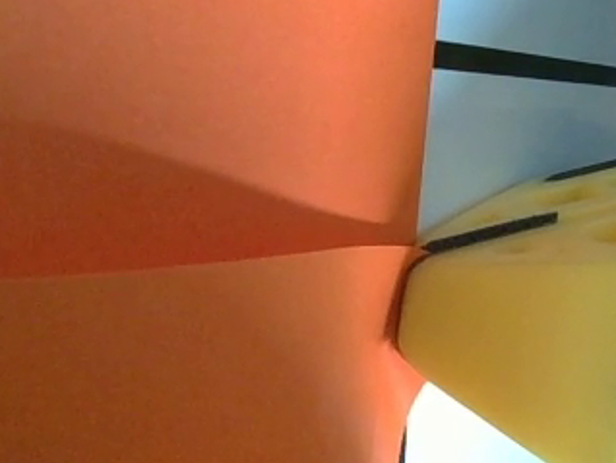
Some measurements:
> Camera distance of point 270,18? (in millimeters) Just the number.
90
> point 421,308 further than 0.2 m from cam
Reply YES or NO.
NO.
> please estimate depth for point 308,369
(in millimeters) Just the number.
102
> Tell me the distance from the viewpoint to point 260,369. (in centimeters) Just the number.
9.7
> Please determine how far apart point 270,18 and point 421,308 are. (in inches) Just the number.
1.7
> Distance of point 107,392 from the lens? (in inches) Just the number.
3.2
